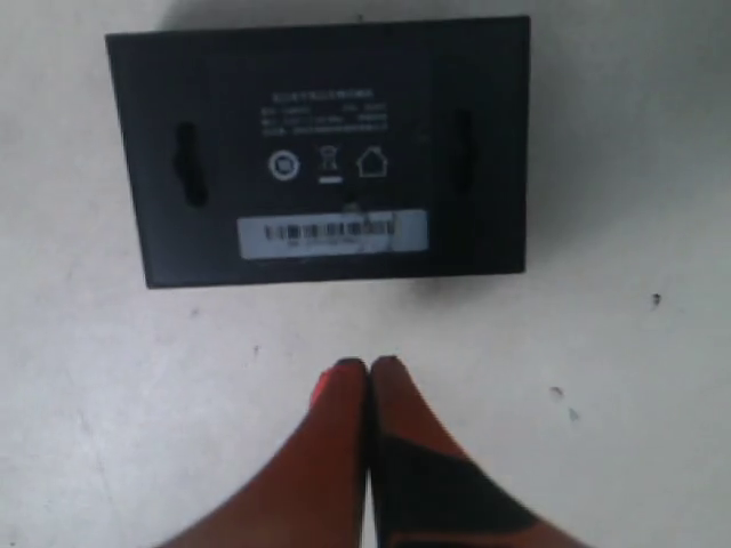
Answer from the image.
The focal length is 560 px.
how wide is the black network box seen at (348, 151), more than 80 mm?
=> no
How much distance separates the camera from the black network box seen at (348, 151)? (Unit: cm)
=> 11.0
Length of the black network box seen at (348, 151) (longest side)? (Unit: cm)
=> 7.8
